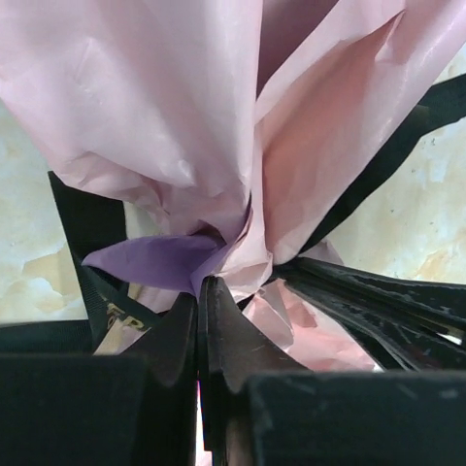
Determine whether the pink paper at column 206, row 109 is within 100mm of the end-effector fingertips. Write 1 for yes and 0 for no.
1
